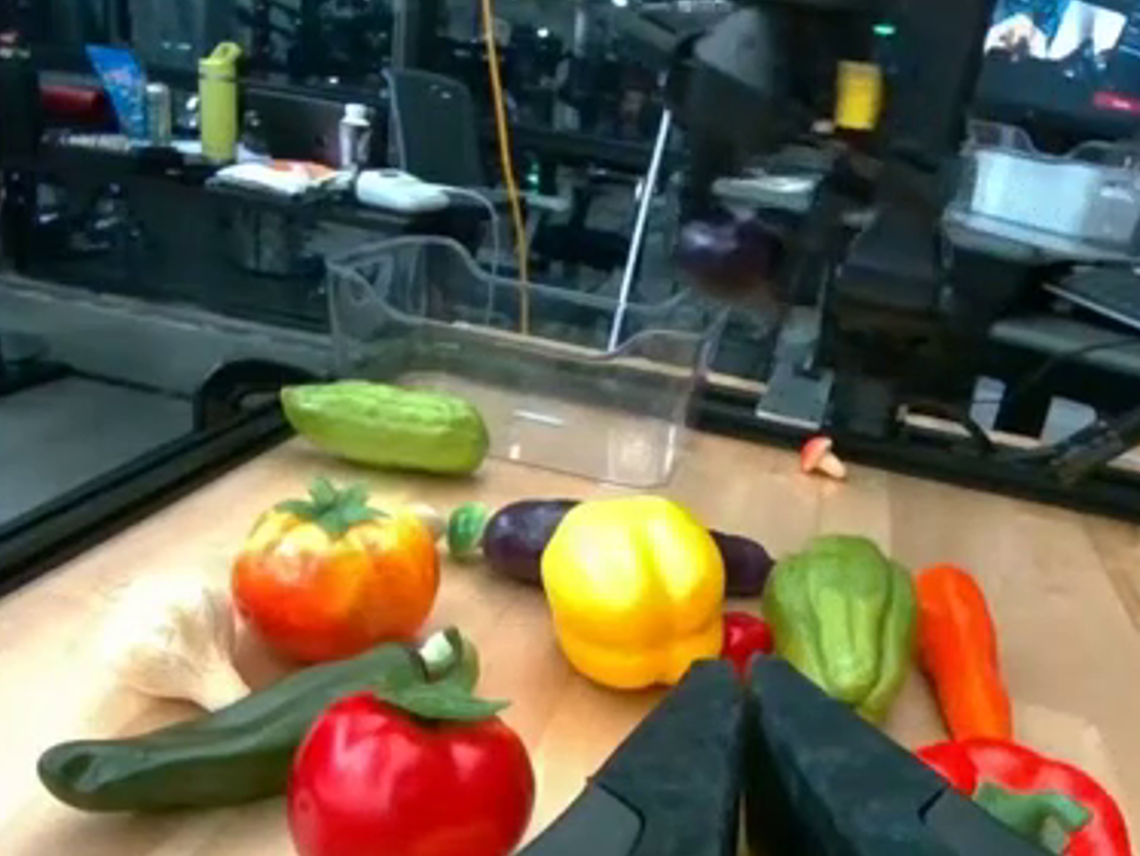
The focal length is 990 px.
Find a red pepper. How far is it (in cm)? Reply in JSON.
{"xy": [1040, 793], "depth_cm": 27.3}
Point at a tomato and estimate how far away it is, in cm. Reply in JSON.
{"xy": [340, 557], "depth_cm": 38.8}
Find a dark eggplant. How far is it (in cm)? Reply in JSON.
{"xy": [524, 527], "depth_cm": 48.8}
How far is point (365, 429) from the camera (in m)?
0.589
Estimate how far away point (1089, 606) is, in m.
0.583
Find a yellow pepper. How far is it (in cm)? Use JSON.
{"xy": [631, 564], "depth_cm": 40.7}
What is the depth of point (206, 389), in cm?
63.1
